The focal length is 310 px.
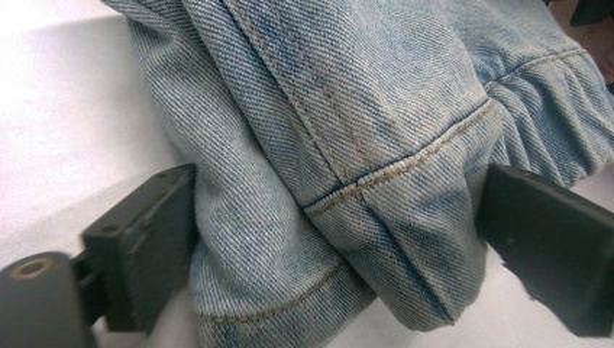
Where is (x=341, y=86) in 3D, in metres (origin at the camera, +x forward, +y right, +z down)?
(0.066, 0.008, -0.018)

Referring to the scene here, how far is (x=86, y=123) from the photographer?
10.0 centimetres

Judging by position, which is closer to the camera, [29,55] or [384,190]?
[384,190]

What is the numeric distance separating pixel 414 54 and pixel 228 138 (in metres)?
0.052

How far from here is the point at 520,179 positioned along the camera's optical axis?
78 mm

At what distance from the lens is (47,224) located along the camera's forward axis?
8.4cm

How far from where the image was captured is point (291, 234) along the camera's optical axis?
0.244ft

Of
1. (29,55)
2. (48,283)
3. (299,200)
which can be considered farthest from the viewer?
(29,55)

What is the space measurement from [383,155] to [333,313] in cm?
4.1

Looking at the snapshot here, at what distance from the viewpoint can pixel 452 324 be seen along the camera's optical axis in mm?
76

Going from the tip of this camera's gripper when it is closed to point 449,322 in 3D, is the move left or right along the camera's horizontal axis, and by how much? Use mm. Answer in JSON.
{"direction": "right", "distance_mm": 24}

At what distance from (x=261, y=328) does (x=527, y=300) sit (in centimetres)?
12.9

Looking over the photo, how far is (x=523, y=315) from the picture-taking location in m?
0.133

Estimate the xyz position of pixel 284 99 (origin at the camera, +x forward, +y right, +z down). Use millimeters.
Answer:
(70, -5, -17)

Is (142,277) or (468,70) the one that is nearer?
(142,277)

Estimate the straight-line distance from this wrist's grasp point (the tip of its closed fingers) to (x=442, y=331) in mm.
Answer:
66

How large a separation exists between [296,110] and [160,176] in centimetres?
3.8

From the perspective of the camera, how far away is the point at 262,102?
7.1 centimetres

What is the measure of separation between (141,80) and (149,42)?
0.144ft

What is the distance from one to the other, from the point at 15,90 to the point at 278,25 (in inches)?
3.55

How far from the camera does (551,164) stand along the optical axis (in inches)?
4.05

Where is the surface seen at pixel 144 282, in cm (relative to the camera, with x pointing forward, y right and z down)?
(6.3, -3.3, 2.2)

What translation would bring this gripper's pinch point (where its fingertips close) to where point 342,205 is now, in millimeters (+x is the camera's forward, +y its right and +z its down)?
(-43, -2, 0)

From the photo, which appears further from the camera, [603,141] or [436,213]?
[603,141]

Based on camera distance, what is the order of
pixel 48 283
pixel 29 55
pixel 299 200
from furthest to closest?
pixel 29 55 → pixel 299 200 → pixel 48 283

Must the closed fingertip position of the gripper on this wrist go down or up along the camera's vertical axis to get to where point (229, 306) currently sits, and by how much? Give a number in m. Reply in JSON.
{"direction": "down", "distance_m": 0.023}

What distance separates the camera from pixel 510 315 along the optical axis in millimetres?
131
